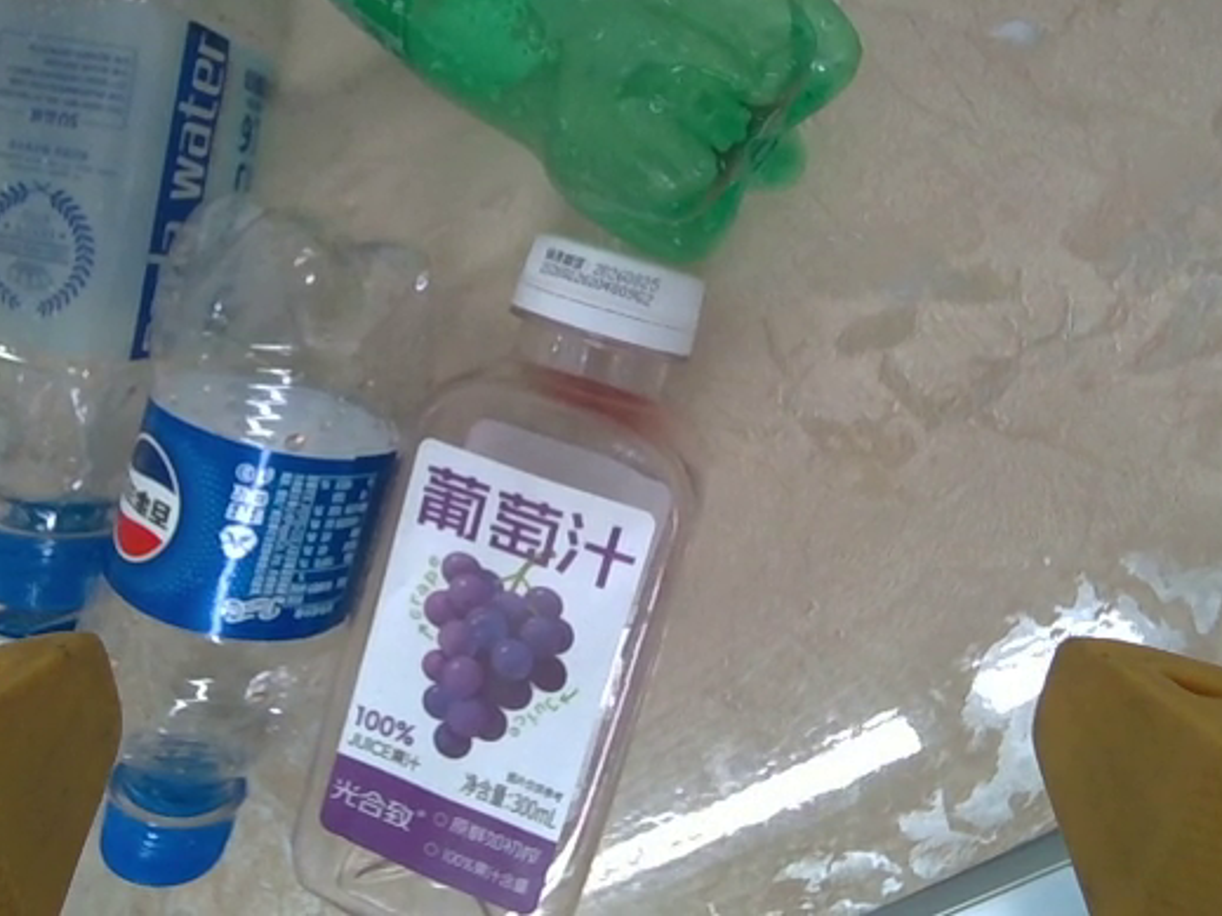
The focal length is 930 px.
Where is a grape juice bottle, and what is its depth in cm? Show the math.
Position in the image: (488, 691)
Opposite edges: (379, 553), (659, 637)
Span in pixels = √((659 - 379)² + (637 - 553)²) = 292 px
True span ≈ 6.2 cm
Distance = focal length · true span / span in pixels = 930 · 6.2 / 292 = 19.7 cm
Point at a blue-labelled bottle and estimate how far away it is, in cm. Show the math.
Position in the image: (288, 326)
Opposite edges: (119, 524), (355, 580)
Span in pixels = √((355 - 119)² + (580 - 524)²) = 243 px
True span ≈ 5.1 cm
Distance = focal length · true span / span in pixels = 930 · 5.1 / 243 = 19.5 cm
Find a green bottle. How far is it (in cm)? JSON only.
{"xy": [634, 38], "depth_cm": 15.9}
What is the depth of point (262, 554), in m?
0.190
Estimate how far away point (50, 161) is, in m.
0.195
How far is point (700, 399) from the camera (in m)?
0.226
